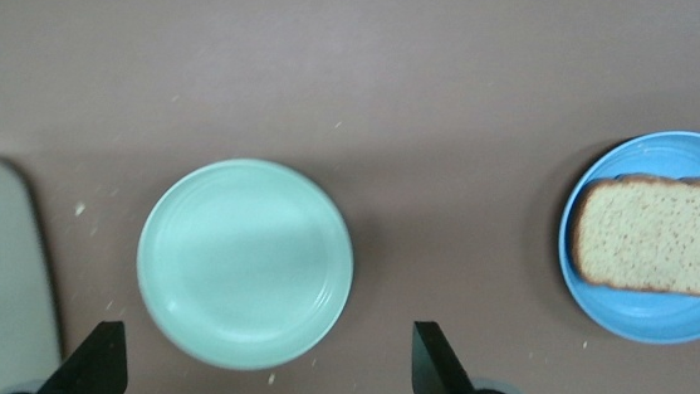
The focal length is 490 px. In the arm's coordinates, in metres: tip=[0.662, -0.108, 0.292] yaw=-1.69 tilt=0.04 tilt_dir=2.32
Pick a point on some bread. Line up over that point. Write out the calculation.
Bread: pixel (637, 223)
Spot straight below the gripper: (299, 178)
Error right in the picture ≈ 0.311 m
Error up in the picture ≈ -0.046 m
Picture right, in the arm's axes = (cos(yaw), sin(yaw)) = (cos(-1.69), sin(-1.69)) = (-0.119, -0.993)
Picture up, in the arm's axes = (-sin(yaw), cos(yaw)) = (0.993, -0.119)
Move = error right × picture right + error up × picture up = 0.311 × (-0.119, -0.993) + (-0.046) × (0.993, -0.119) = (-0.083, -0.303) m
Target = tip + move = (0.662, -0.108) + (-0.083, -0.303) = (0.579, -0.411) m
Distance to move = √((-0.083)² + (-0.303)²) = 0.314 m
Lined up already (within 0.02 m)? 0.314 ≥ 0.02, so no
